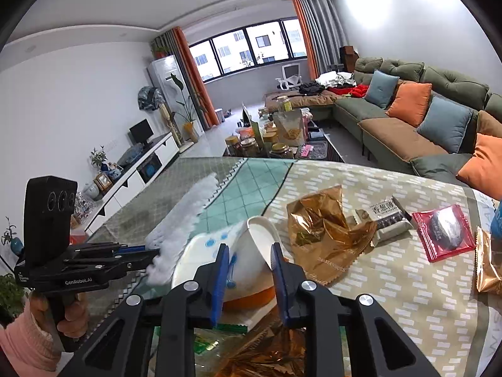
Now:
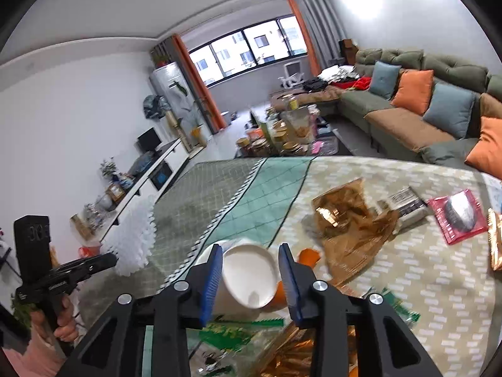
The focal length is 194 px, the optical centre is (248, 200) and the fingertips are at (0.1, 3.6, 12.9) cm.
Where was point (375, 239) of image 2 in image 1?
[350, 251]
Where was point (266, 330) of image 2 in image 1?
[227, 336]
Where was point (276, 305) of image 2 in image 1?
[241, 310]
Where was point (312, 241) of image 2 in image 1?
[283, 247]
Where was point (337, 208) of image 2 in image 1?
[312, 215]
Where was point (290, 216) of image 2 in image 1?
[264, 220]
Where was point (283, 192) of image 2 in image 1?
[260, 193]
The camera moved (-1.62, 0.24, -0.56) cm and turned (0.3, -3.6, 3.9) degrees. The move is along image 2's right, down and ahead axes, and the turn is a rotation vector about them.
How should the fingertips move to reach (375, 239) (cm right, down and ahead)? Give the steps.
Same point in image 1: (350, 251)
Lens distortion: too large to triangulate
Depth by eye ≈ 14.7 cm
Right of the camera ≈ 11.6 cm
Down from the camera ≈ 3.6 cm
Offset = (right, down, depth) − fingertips = (11.6, 3.6, 14.7) − (0.1, 3.6, 12.9) = (11.5, 0.0, 1.8) cm
Between the fingers? no
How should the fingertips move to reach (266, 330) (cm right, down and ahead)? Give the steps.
Same point in image 1: (227, 336)
Lens distortion: too large to triangulate
Depth by eye ≈ 11.3 cm
Right of the camera ≈ 1.2 cm
Down from the camera ≈ 9.1 cm
Offset = (right, down, depth) − fingertips = (1.2, 9.1, 11.3) − (0.1, 3.6, 12.9) = (1.1, 5.5, -1.6) cm
Between the fingers? no
